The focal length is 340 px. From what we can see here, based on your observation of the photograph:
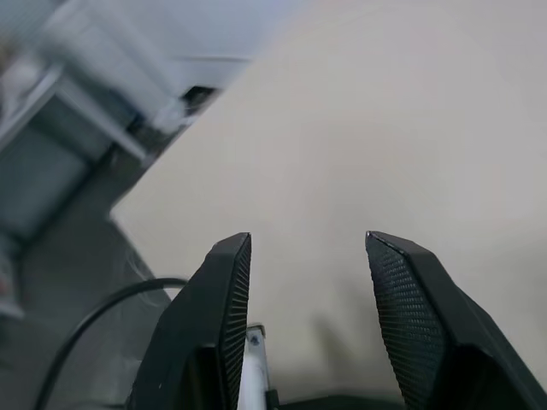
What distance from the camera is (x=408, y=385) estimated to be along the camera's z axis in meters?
0.071

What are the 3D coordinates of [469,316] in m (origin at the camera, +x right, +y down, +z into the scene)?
(0.037, 0.021, 0.062)

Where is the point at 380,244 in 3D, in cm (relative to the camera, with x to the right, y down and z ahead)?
(2.9, 1.1, 9.0)

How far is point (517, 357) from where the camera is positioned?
0.060m

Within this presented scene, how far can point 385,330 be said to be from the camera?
0.086 meters

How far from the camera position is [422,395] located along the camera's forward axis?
0.218ft

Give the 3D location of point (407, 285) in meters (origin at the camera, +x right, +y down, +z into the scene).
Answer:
(0.030, 0.018, 0.073)

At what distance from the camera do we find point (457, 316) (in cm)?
6.1

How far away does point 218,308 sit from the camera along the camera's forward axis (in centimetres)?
6.3

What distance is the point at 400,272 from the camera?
0.077 m

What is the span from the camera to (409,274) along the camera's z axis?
72mm

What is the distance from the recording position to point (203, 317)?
6.2 cm
